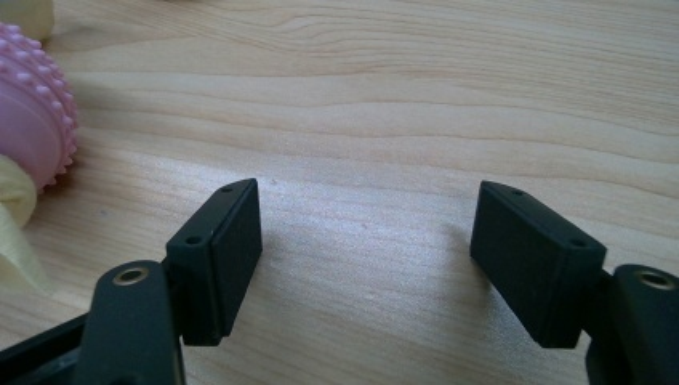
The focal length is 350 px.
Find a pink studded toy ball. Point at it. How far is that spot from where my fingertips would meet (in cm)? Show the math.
Where the fingertips would meet: pixel (366, 212), depth ≈ 11.2 cm
Pink studded toy ball: pixel (36, 98), depth ≈ 8.9 cm
Forward = object depth - fingertip depth = 8.9 - 11.2 = -2.3 cm
Right of the fingertips ≈ -8.7 cm
Down from the fingertips ≈ -3.1 cm
Total distance = √(forward² + right² + down²) = √((-2.3)² + (-8.7)² + (-3.1)²) = 9.5 cm
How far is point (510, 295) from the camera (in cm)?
7.6
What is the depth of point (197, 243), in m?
0.065
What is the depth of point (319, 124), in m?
0.126
